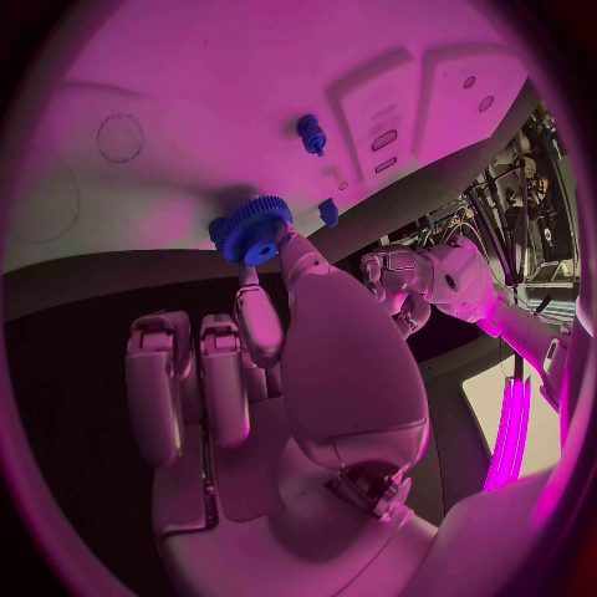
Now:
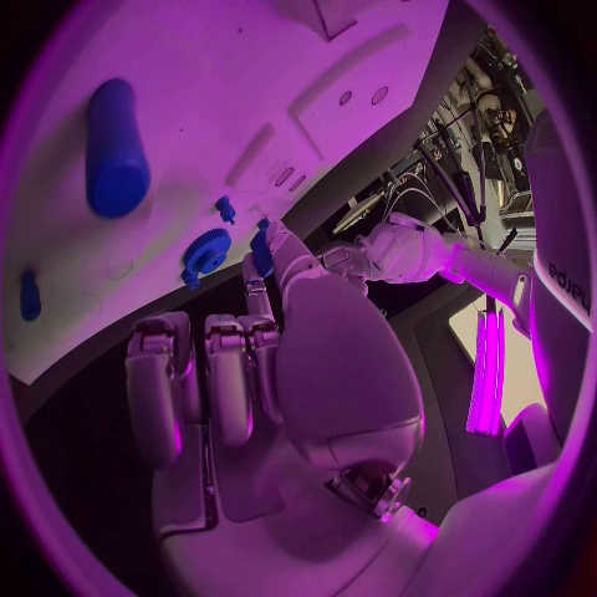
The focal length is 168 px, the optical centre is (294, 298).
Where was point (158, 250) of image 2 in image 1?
[192, 144]
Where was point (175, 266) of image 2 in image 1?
[206, 204]
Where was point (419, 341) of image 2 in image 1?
[427, 399]
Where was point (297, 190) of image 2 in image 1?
[379, 177]
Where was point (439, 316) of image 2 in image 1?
[452, 377]
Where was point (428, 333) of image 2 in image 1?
[437, 393]
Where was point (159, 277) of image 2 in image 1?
[178, 210]
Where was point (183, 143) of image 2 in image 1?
out of view
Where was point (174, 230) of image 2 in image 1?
[230, 121]
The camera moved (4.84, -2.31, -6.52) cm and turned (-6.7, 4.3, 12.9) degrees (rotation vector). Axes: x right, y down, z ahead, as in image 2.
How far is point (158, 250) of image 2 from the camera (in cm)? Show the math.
In image 1: (192, 144)
Lens distortion: too large to triangulate
Estimated depth ≈ 11.7 cm
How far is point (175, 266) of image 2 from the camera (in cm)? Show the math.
In image 1: (206, 204)
Lens distortion: too large to triangulate
Estimated depth ≈ 16.2 cm
